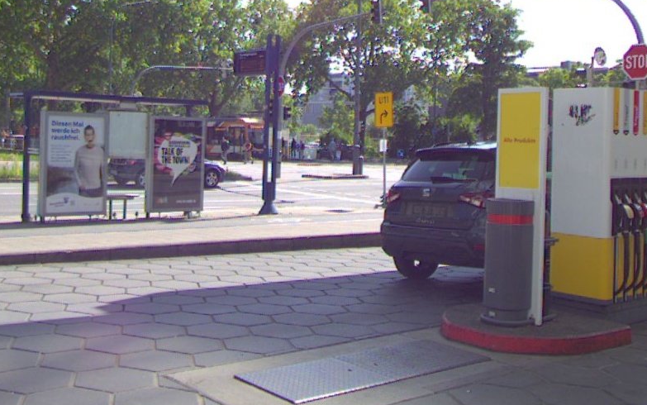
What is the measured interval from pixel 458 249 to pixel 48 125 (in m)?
9.05

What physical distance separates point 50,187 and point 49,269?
21.3 ft

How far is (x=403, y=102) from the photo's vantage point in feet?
259

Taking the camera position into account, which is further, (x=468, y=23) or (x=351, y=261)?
(x=468, y=23)

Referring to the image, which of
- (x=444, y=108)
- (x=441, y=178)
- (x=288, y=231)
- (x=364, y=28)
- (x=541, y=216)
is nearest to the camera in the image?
(x=541, y=216)

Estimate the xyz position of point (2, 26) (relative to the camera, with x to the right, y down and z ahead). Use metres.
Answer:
(-21.95, -11.45, 52.99)

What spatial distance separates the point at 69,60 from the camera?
195ft

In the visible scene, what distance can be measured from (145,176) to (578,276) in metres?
10.5

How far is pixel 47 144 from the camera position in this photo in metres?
14.4

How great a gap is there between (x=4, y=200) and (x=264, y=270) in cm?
1182

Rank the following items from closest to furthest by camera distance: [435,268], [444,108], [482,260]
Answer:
[482,260] → [435,268] → [444,108]

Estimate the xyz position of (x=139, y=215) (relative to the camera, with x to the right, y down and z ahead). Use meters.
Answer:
(-3.46, 0.23, 14.97)

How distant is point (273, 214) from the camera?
16106mm

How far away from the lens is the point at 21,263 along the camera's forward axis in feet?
28.7

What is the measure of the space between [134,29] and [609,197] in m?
54.0

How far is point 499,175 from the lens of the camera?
6.58m

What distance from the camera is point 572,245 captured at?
280 inches

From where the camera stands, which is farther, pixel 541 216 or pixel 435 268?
pixel 435 268

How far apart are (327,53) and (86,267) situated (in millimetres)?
67071

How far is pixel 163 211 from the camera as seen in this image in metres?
16.2

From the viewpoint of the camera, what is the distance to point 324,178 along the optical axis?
1200 inches

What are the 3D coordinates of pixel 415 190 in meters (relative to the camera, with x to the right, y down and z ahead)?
(0.93, -0.13, 8.59)

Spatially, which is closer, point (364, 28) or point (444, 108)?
point (364, 28)
